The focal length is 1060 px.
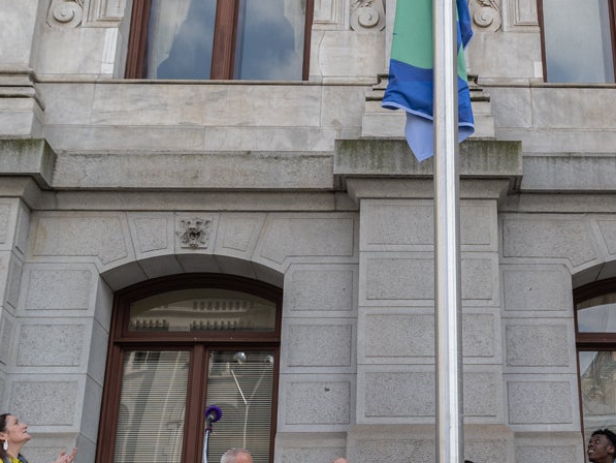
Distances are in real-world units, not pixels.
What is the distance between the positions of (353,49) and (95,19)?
2.98 m

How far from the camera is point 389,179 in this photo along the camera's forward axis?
1083 centimetres

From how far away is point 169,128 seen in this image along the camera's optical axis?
11.8 metres

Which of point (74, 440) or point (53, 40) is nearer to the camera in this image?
point (74, 440)

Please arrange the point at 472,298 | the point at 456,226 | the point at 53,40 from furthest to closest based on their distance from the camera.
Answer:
the point at 53,40 > the point at 472,298 > the point at 456,226

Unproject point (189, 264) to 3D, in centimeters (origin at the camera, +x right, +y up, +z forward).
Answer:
(-123, -34, 1138)

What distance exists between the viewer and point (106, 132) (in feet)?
38.8

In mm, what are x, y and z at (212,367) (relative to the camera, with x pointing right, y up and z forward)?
(-999, -1436, 11417)

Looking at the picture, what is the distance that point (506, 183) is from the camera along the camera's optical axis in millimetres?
10712

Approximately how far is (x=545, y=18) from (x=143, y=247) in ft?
18.2

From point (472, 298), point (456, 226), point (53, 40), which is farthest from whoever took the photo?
point (53, 40)

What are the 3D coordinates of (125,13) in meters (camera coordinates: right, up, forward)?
(-2.08, 2.51, 12.64)

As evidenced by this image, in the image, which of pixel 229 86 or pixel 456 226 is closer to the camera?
pixel 456 226

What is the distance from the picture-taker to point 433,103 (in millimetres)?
7823

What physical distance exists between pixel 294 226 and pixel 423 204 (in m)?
1.39

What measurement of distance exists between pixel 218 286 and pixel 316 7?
3.40 metres

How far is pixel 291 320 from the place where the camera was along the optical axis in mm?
10838

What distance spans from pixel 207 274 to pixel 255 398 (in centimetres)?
144

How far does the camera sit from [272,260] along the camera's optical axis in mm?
11103

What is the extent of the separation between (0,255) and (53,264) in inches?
21.6

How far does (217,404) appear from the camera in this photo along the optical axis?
11295mm

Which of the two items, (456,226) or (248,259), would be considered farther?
(248,259)

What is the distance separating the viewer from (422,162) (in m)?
10.7
